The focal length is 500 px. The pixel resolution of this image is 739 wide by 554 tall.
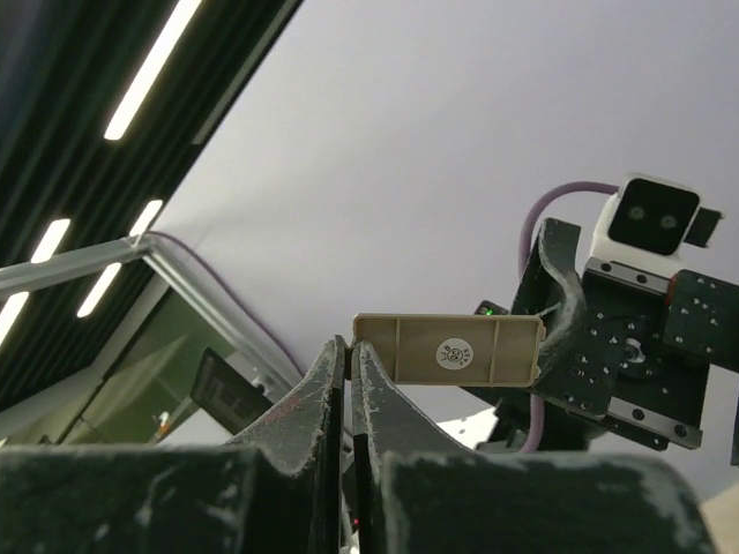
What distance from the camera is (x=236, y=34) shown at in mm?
2742

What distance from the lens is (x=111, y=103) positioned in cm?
223.9

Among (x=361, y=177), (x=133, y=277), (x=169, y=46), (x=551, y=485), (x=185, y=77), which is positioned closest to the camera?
(x=551, y=485)

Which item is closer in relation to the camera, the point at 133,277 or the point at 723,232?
the point at 723,232

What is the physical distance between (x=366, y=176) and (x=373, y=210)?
0.055 meters

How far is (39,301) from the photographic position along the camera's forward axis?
123.99 inches

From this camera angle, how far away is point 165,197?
3329mm

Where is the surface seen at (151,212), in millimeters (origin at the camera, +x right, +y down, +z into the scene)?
(-1455, -427, 3307)

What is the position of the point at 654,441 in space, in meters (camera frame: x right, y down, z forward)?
(0.144, 0.083, 0.252)

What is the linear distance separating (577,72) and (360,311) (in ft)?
1.556

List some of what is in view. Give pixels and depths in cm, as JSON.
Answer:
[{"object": "flat beige plate", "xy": [447, 350], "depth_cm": 15.1}]

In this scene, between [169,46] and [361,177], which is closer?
[361,177]

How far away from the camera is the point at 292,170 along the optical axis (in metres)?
0.813

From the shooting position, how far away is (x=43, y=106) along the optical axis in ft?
6.364

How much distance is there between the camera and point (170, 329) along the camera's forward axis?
154.32 inches

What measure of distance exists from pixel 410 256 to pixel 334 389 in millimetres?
695

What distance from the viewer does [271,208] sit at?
84.2 cm

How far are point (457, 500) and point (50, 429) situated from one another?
4.973m
